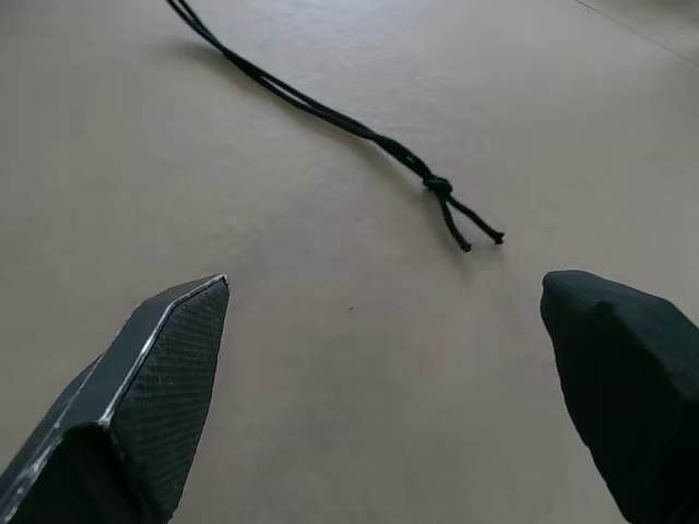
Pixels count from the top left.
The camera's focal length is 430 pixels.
How much distance lies between the spot at [251, 156] and the spot at [279, 100], point to point, in centimeters?
2.9 cm

Which is at less depth: the spot at [279, 100] or the spot at [307, 238]?
the spot at [307, 238]

how far is the spot at [431, 236] from the spot at [307, 238] in real life
[centimeters]
4.1 cm

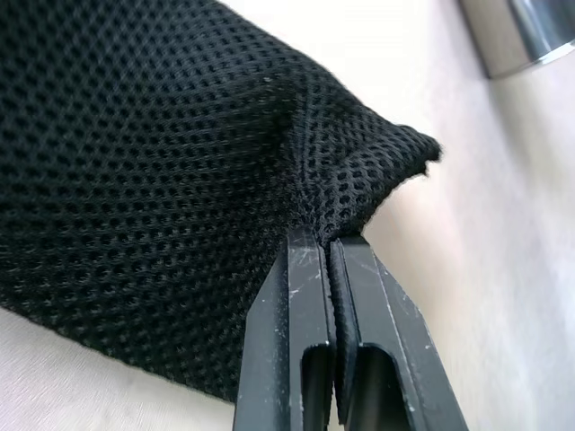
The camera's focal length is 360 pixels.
How much distance lies between the spot at [60, 70] and the spot at [104, 385], point to point, in centimeters?
8.0 cm

Which is at less depth: the spot at [324, 241] or the spot at [556, 120]?
the spot at [324, 241]

how far is the spot at [445, 20] from the spot at [23, 176] in real life
[centimeters]
21.8 cm

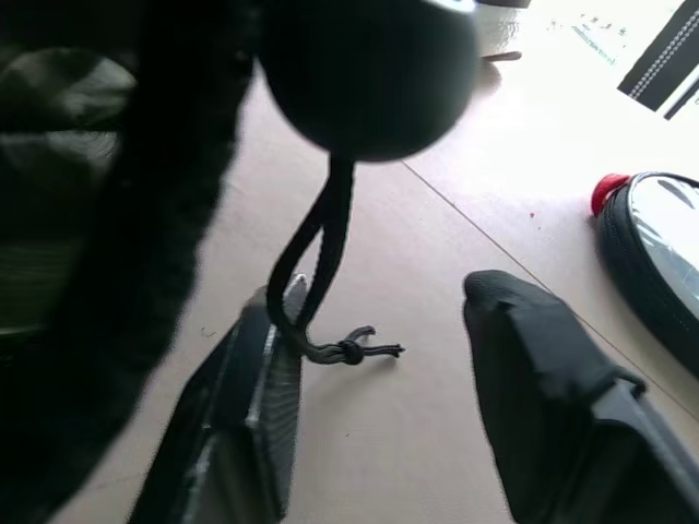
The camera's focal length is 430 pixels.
How much distance lies between the spot at [594, 236] and the spot at [327, 404], point to point, in centimeters?
20.7 cm

Which is at less depth: the spot at [327, 404] or the spot at [624, 206]?
the spot at [327, 404]

how far is the spot at [264, 413] from the spot at [411, 250] in real life
[centimeters]
13.8 cm

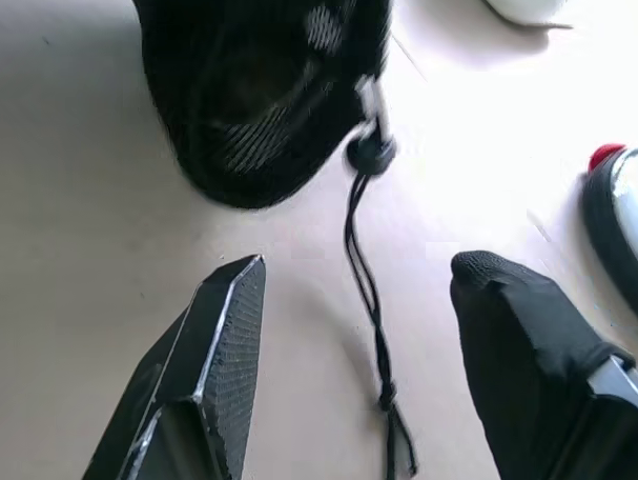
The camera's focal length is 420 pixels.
How much distance lies between the spot at [208, 388] and the spot at [300, 172], point to point, in centimeters?
8.4 cm

Which is at less depth: the spot at [470, 363] or the spot at [128, 276]?
the spot at [470, 363]

how far is the spot at [348, 456] from the spot at [470, 363] in real life
[centimeters]
5.9 cm

